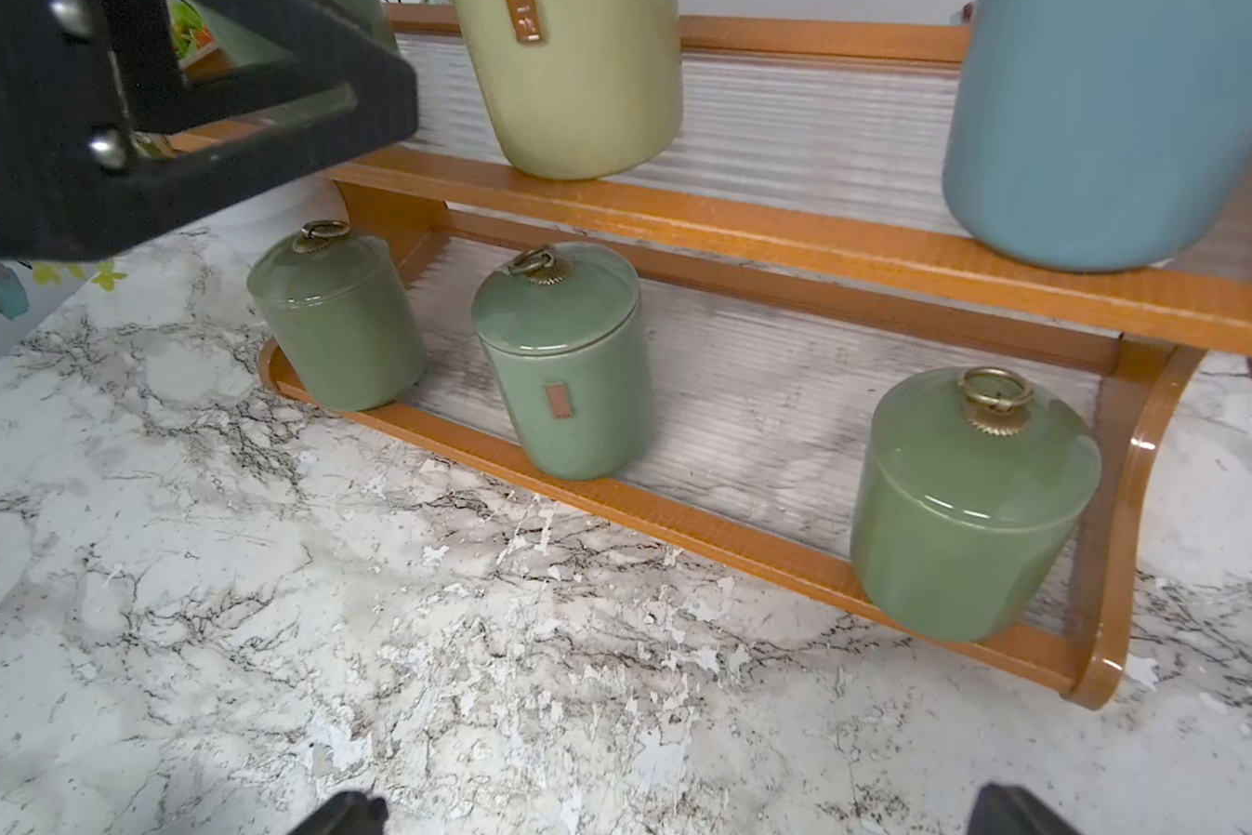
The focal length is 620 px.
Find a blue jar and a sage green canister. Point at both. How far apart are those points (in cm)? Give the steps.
Blue jar: pixel (1150, 30), depth ≈ 13.2 cm
Sage green canister: pixel (982, 468), depth ≈ 21.0 cm
Offset in the image plane ≈ 8.6 cm
Depth offset = 21.0 - 13.2 = 7.8 cm
Straight-line distance = sqrt(offset in the image plane^2 + depth offset^2) = sqrt(8.6^2 + 7.8^2) = 11.6 cm
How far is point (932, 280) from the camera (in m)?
0.189
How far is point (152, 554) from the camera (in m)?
0.377
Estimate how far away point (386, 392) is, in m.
0.374
